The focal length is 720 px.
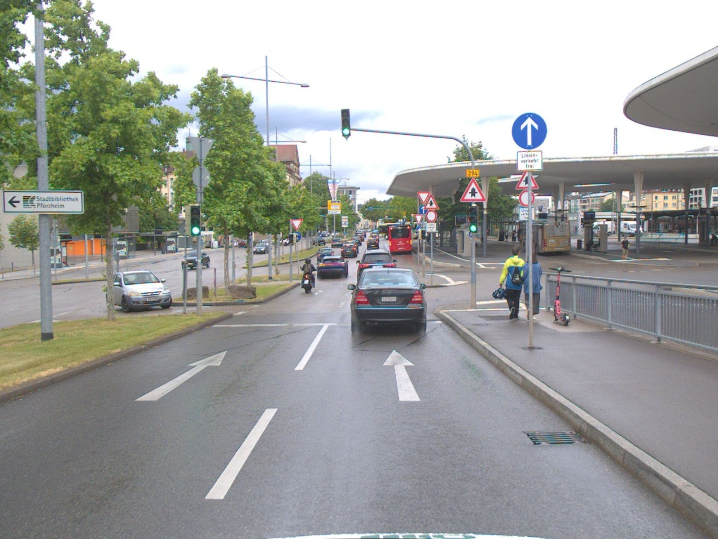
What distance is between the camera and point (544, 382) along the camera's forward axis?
8.65m

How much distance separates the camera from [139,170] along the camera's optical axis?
56.8 feet

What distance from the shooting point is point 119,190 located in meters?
17.9

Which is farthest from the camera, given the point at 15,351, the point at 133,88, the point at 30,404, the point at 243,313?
the point at 243,313

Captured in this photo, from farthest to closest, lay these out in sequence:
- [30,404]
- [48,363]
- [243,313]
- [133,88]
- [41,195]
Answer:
1. [243,313]
2. [133,88]
3. [41,195]
4. [48,363]
5. [30,404]

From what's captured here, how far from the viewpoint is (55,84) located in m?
17.4

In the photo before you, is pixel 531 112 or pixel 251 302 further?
pixel 251 302

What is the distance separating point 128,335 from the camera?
15.3 meters

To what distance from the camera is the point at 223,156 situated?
28.7 metres

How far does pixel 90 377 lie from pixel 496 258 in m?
54.2

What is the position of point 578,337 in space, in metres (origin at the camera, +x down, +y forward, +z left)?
(1.18, 13.04, -3.98)

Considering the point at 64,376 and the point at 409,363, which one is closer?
the point at 64,376

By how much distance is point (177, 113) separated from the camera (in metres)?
18.0

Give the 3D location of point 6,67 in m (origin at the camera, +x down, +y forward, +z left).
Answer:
(-2.85, 10.85, 5.21)

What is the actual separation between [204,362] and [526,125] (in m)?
6.38

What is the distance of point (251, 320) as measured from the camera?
1995 cm

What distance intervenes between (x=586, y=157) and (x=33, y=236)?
191ft

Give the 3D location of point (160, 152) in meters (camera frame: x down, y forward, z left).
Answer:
(-2.95, 19.28, 5.24)

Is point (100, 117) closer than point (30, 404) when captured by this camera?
No

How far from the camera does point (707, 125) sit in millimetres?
31174

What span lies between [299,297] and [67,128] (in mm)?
14692

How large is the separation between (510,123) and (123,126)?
9.62 metres

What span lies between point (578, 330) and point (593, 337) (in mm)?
1459
